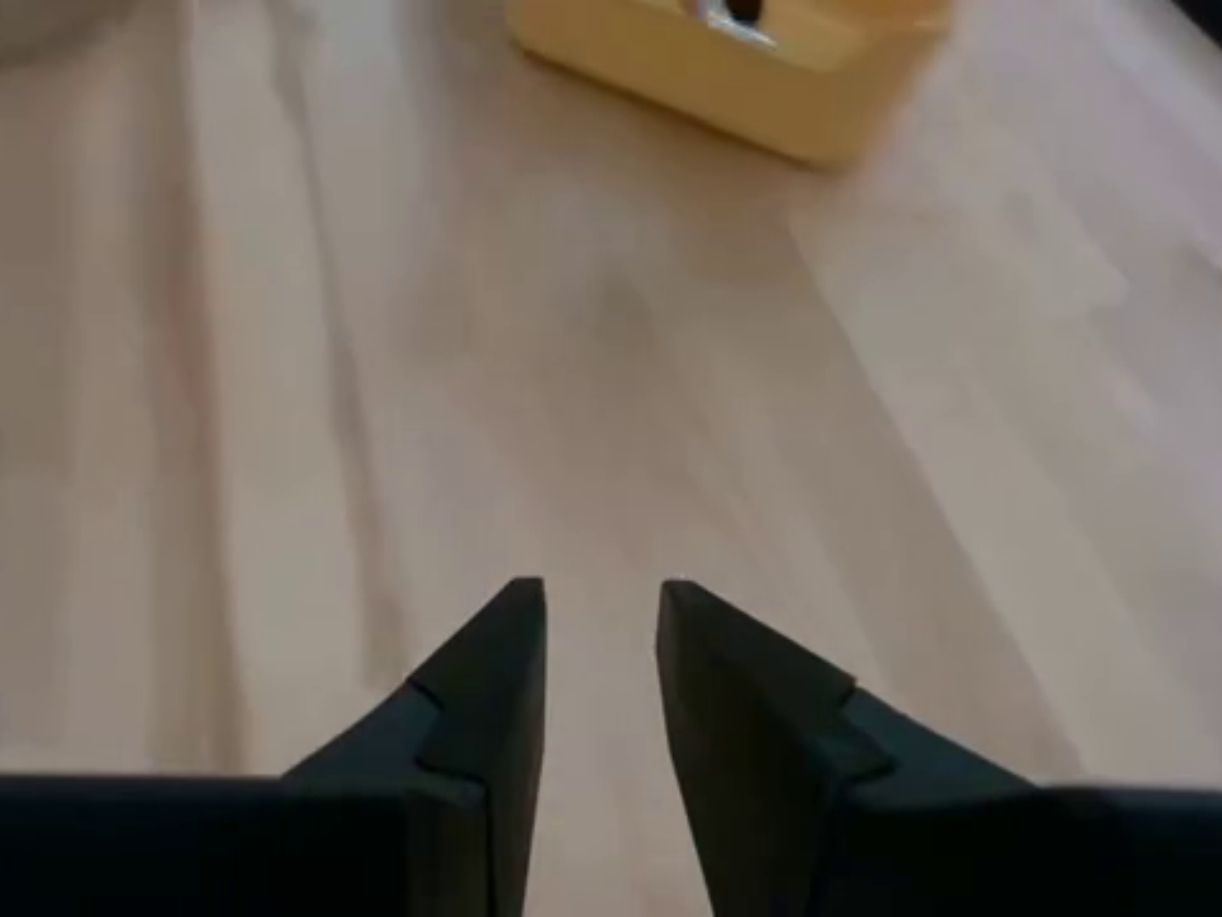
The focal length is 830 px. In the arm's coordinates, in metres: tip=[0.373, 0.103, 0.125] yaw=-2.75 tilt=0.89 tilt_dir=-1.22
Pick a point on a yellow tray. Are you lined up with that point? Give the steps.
Yellow tray: pixel (793, 85)
Where the gripper would land if it went straight down: (545, 772)
Offset right in the image ≈ 0.101 m
Offset up in the image ≈ 0.258 m
Image right, in the arm's axes = (cos(yaw), sin(yaw)) = (cos(-2.75), sin(-2.75)) = (-0.924, -0.382)
Image up, in the arm's axes = (-sin(yaw), cos(yaw)) = (0.382, -0.924)
Move = offset right * image right + offset up * image up = 0.101 * (-0.924, -0.382) + 0.258 * (0.382, -0.924) = (0.005, -0.277) m
Target = tip + move = (0.373, 0.103) + (0.005, -0.277) = (0.378, -0.174) m
Length of the move = sqrt(0.005^2 + (-0.277)^2) = 0.277 m
Lined up (within 0.02 m)? 0.277 >= 0.02, so no
